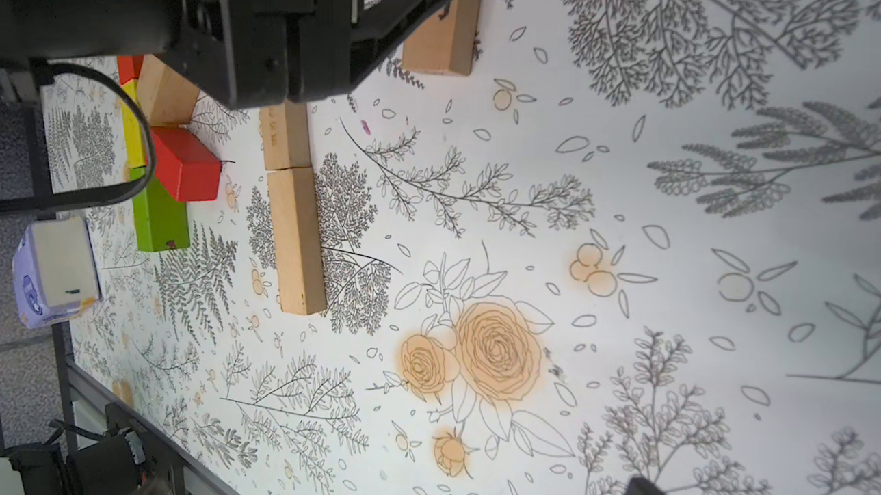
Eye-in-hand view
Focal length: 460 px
The physical width of the red block near (189,169) comes out to 1.7 inches.
Of the plain block near (294,209) and the red block near (189,169), the one sitting further away is the red block.
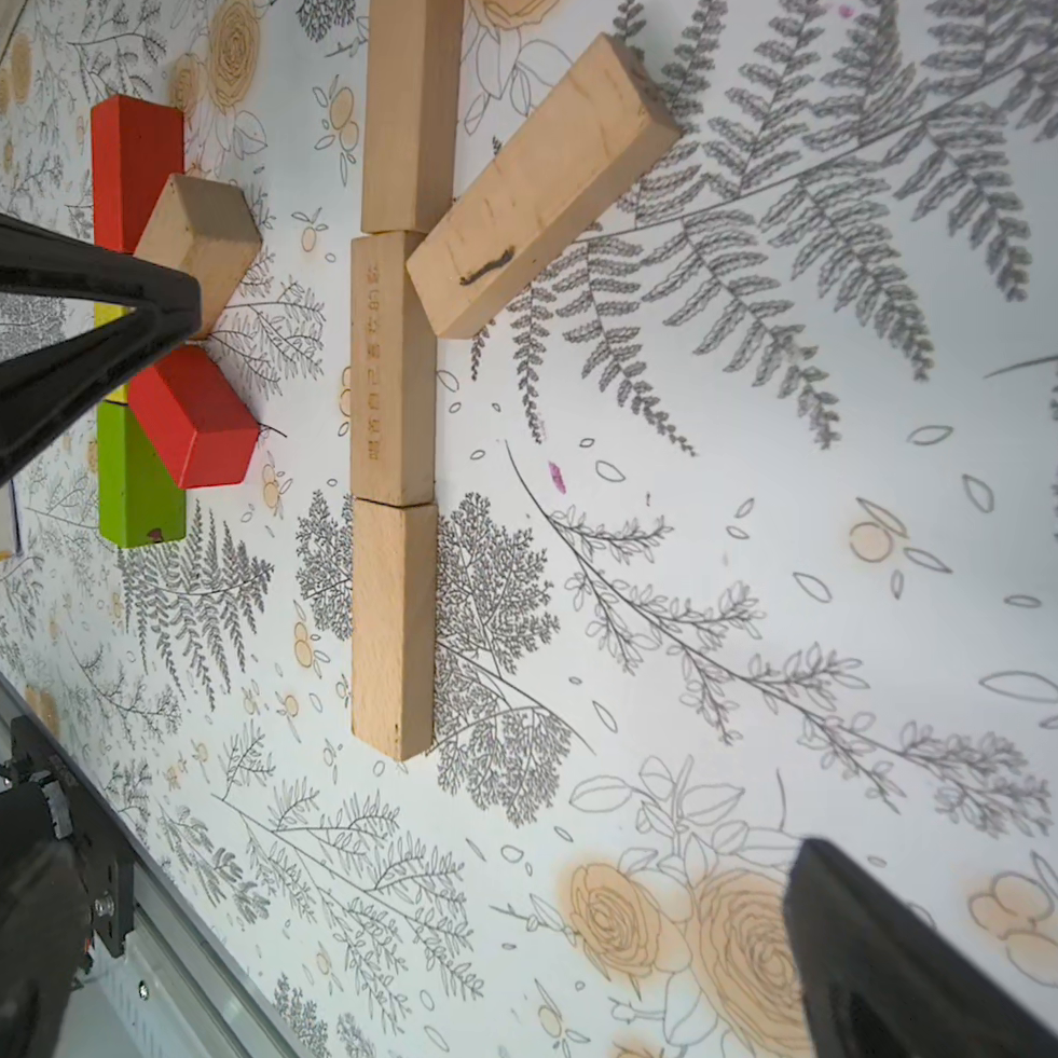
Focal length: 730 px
The physical width of the plain block near (596,136) comes out to 1.1 inches.
Of the plain block near (596,136) and the green block near (143,509), the one sitting further away is the green block.
